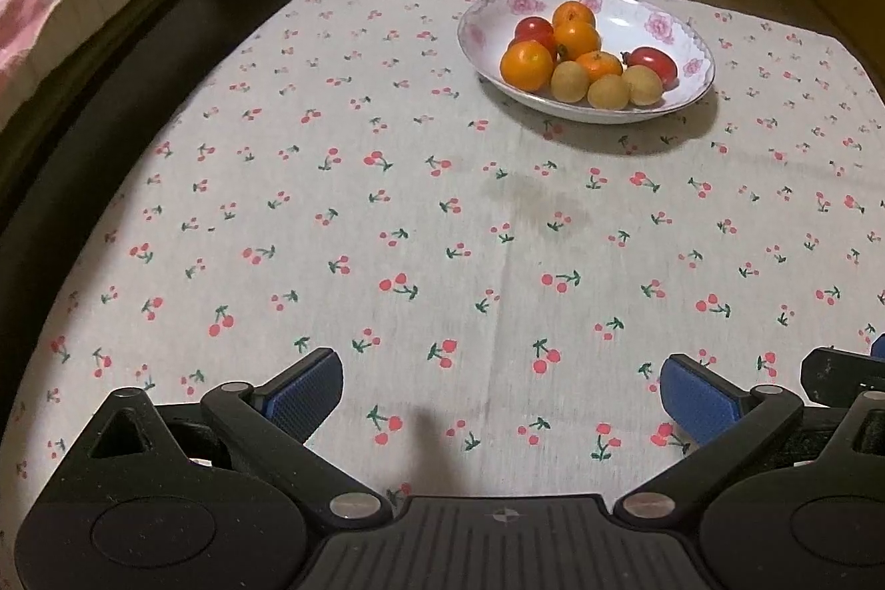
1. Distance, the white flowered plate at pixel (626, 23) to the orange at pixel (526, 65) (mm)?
143 millimeters.
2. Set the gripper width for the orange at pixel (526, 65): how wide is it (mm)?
33 millimeters.
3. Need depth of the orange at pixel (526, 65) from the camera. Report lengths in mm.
302 millimeters.
